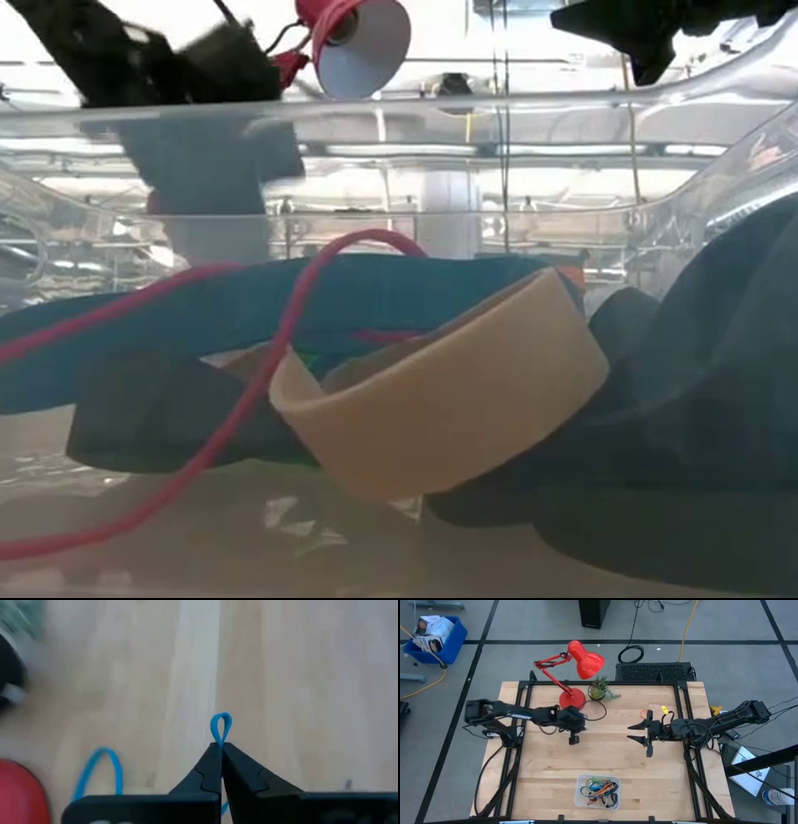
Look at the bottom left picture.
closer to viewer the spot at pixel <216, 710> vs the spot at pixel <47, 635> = The spot at pixel <216, 710>
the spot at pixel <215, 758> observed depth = 8 cm
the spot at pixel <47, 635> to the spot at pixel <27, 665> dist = 4 cm
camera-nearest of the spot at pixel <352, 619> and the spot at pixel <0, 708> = The spot at pixel <0, 708>
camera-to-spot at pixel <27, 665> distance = 20 cm
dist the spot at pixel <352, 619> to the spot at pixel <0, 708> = 36 cm
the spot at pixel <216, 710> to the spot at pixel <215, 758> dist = 10 cm
